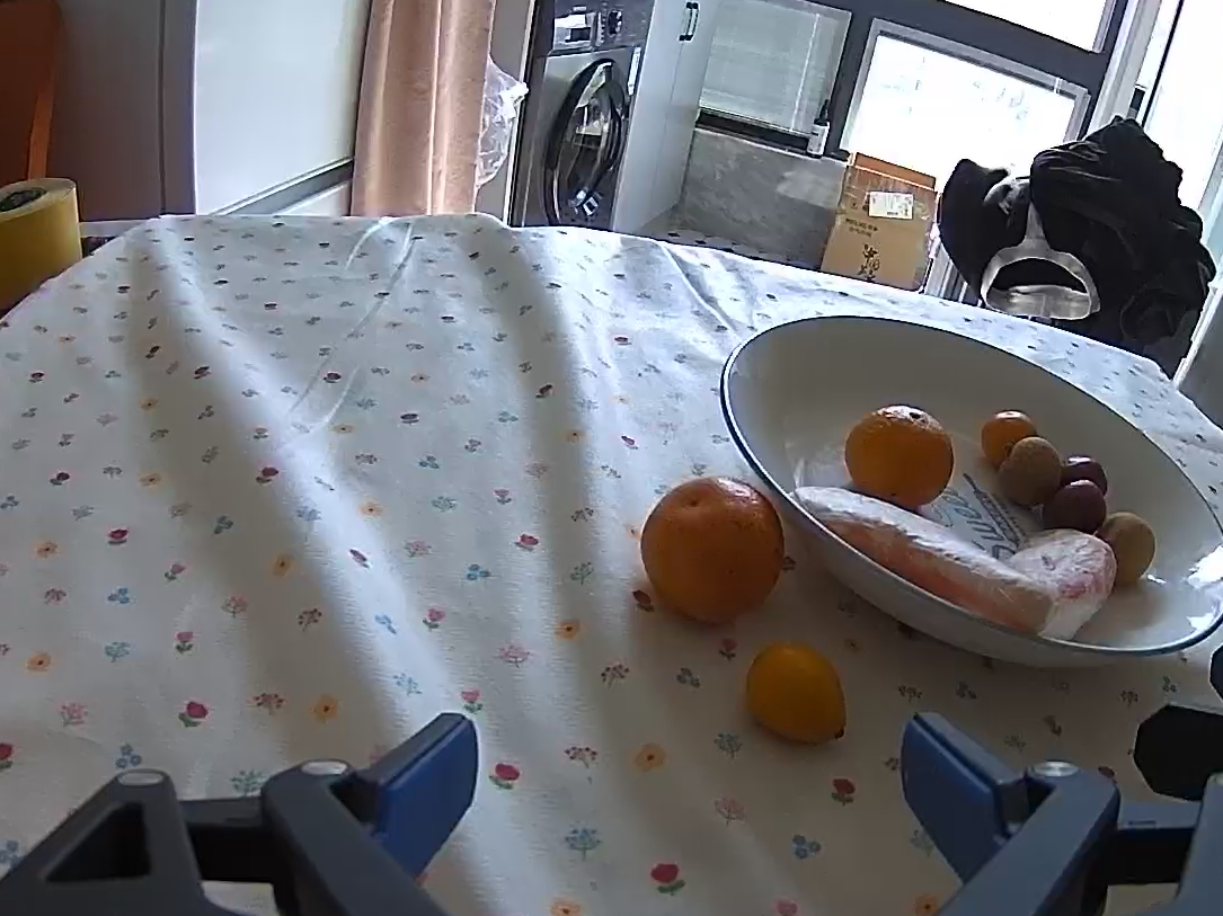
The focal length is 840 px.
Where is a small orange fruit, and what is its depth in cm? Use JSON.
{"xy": [711, 541], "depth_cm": 23.2}
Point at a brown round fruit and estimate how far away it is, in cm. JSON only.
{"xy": [1030, 470], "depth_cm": 31.8}
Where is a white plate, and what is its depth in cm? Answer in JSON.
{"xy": [799, 383], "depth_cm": 33.2}
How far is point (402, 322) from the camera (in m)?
0.359
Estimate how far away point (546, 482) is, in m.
0.285
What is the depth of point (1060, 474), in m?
0.319
